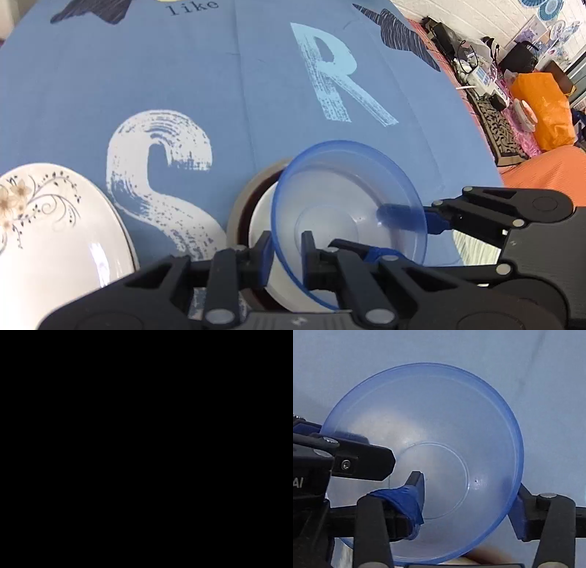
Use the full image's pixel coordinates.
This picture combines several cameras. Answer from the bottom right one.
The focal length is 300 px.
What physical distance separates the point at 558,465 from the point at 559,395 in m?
0.081

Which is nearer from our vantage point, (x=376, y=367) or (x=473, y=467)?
(x=473, y=467)

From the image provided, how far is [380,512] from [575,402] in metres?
0.267

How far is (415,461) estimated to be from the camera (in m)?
0.171

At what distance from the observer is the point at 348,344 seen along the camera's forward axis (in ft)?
1.165

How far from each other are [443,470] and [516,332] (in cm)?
25.2

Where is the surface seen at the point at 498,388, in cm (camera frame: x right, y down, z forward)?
(6.1, -6.2, 30.8)

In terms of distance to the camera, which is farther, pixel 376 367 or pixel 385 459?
pixel 376 367

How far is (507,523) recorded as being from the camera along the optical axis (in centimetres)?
24.6

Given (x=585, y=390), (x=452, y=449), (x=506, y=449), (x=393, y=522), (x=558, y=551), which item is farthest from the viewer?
(x=585, y=390)

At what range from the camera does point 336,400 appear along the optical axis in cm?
31.7

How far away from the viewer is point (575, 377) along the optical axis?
1.008 feet

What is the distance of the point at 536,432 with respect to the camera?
28.2cm

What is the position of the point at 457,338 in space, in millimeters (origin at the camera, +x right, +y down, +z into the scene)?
(21, -131, 346)

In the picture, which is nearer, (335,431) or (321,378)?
(335,431)

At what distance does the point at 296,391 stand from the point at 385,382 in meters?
0.229

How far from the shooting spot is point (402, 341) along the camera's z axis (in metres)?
0.349

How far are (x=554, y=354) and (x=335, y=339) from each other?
0.273 meters

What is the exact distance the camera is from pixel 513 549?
236 millimetres

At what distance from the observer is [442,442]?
6.55 inches

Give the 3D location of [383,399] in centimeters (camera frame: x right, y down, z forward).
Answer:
(-2.9, -2.5, 15.6)

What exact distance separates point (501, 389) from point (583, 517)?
23.7cm

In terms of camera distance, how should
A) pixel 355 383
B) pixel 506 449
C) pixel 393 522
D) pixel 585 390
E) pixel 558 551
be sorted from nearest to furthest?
pixel 558 551 < pixel 393 522 < pixel 506 449 < pixel 585 390 < pixel 355 383
